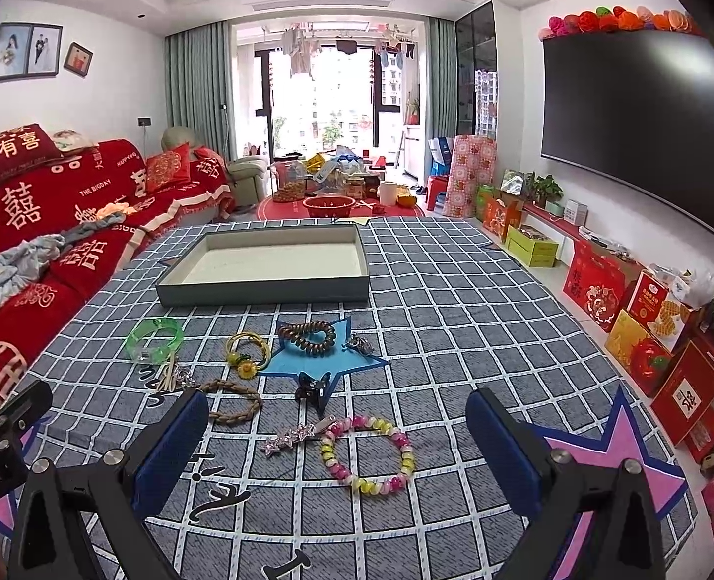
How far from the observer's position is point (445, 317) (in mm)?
358

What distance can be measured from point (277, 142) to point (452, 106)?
278.6 cm

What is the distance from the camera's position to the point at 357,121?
4.342m

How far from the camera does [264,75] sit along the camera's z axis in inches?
148.52

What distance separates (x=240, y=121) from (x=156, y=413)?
4069 millimetres

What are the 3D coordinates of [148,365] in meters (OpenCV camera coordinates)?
(-0.226, 0.080, 0.269)

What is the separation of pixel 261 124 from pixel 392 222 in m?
4.557

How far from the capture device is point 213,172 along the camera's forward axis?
2.078 metres

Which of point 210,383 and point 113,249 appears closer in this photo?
point 210,383

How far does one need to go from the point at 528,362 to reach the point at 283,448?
0.259 meters

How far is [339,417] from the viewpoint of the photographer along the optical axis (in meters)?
0.234

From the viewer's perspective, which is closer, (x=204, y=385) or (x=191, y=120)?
(x=204, y=385)

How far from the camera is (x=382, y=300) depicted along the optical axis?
15.35 inches

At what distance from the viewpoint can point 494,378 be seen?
10.62 inches

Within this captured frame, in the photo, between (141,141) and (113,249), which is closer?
(113,249)

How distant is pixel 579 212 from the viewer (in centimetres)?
170.3

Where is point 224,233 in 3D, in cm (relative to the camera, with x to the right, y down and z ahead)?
(-24.9, -10.8, 53.1)
